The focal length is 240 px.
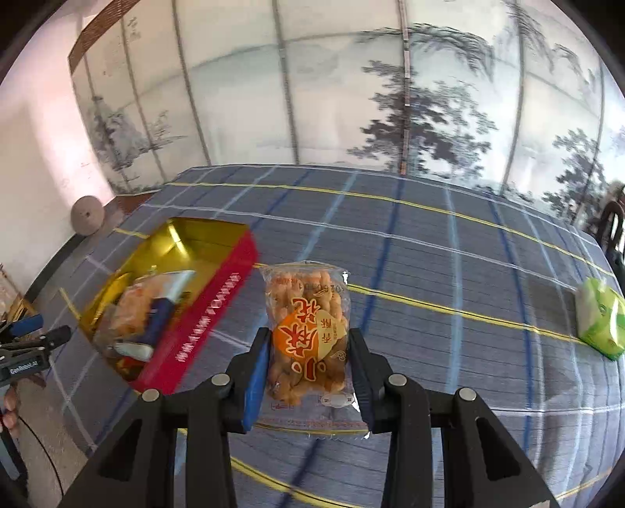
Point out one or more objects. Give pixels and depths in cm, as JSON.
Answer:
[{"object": "worktop", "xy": [449, 254], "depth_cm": 29.3}, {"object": "tin", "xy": [219, 297], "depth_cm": 25.0}]

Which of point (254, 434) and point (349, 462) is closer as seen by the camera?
point (349, 462)

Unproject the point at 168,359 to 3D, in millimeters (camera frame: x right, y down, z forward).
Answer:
(-130, 83, 185)

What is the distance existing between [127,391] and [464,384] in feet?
1.164

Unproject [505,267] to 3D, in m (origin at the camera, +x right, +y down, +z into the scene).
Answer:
(0.288, -0.004, 0.262)

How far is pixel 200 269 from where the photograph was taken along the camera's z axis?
0.319 metres

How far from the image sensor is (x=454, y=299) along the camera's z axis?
0.791 ft

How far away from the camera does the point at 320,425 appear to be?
0.307ft

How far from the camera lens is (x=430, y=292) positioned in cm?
25.3

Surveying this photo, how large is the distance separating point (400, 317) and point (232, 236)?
0.242 meters

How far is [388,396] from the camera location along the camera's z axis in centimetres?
7.1

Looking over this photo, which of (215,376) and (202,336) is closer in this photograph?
(215,376)

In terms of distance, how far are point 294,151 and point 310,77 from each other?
36.4 cm

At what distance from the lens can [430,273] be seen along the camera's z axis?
0.273m

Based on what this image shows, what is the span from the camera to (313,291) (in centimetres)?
12.2

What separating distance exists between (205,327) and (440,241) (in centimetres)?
32.9

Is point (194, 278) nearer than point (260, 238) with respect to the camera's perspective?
Yes

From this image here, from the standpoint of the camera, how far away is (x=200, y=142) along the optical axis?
1052 millimetres
